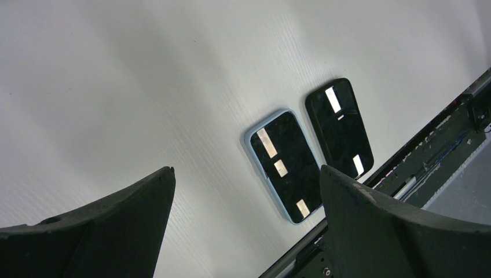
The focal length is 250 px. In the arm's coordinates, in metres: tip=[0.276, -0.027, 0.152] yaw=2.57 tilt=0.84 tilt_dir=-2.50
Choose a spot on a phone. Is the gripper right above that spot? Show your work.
Phone: pixel (277, 143)
Where the gripper would land: (200, 143)
Offset right in the picture: about 0.093 m
Offset up in the picture: about -0.003 m
Picture right, in the arm's axes = (cos(yaw), sin(yaw)) = (cos(2.57), sin(2.57)) = (-0.841, 0.541)
Picture up, in the arm's axes = (-sin(yaw), cos(yaw)) = (-0.541, -0.841)
Move = offset right * picture right + offset up * picture up = 0.093 * (-0.841, 0.541) + (-0.003) * (-0.541, -0.841) = (-0.077, 0.053) m
Target = tip + move = (0.276, -0.027) + (-0.077, 0.053) = (0.199, 0.026) m
Distance to move = sqrt((-0.077)^2 + 0.053^2) = 0.093 m
Lined up (within 0.02 m)? 0.093 >= 0.02, so no
